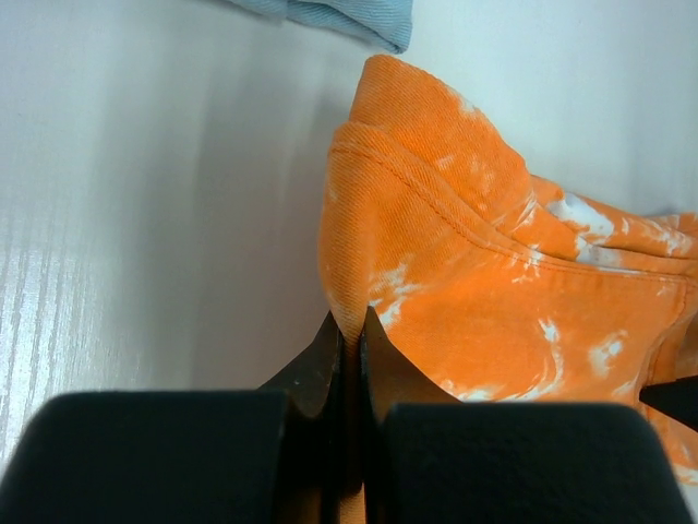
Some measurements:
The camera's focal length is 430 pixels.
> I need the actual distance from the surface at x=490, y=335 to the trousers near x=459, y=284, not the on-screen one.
About 4 cm apart.
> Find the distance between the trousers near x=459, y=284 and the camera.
That's 21 cm.
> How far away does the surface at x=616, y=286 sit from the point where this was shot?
It's roughly 27 cm from the lens.
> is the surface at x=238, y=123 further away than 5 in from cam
Yes
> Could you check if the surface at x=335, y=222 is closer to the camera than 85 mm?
No
